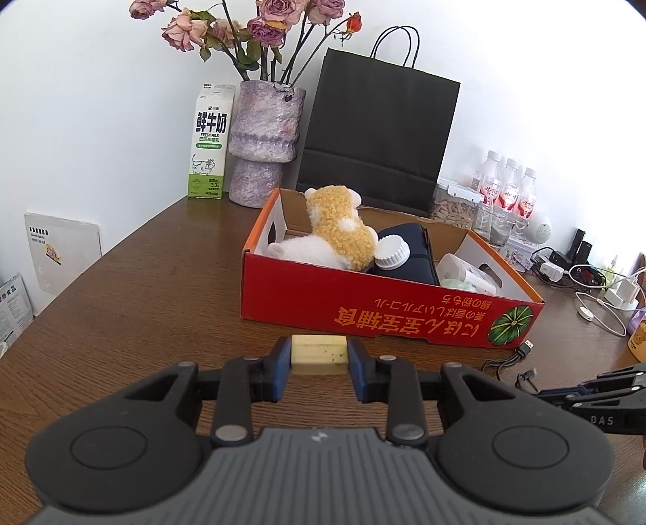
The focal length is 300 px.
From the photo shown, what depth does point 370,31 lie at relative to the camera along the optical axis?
0.482 metres

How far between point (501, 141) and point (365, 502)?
2.516ft

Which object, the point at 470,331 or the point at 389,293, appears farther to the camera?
the point at 470,331

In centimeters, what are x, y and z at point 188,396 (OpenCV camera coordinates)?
(-3.9, 3.7, 7.7)

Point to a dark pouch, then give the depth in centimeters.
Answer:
[415,249], 32.7 centimeters

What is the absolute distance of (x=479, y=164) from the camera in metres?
0.608

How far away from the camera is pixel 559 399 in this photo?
191mm

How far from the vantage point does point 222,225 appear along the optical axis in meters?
0.465

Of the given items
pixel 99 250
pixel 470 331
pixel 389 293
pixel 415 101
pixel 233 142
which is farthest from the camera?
pixel 99 250

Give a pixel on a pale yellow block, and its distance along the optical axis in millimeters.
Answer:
[318,352], 127 millimeters

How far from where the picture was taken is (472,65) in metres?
0.499

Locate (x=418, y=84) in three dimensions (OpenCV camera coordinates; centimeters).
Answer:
(17.5, -33.5, 44.9)

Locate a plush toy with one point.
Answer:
[339,230]

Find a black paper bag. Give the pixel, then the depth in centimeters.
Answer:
[375, 133], 49.6 centimeters

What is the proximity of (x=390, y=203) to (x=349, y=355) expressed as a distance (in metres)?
0.472

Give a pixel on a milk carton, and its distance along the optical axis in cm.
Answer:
[208,141], 51.4 cm

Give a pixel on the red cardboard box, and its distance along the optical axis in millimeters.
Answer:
[363,306], 266 millimeters

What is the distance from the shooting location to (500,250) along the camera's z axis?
0.562 meters

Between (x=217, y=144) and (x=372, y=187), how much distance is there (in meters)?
0.310

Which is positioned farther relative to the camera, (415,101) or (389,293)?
(415,101)

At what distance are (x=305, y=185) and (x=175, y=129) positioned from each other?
35.6cm

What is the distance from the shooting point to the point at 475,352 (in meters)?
0.293

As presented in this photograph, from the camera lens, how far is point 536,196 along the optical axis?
0.632m
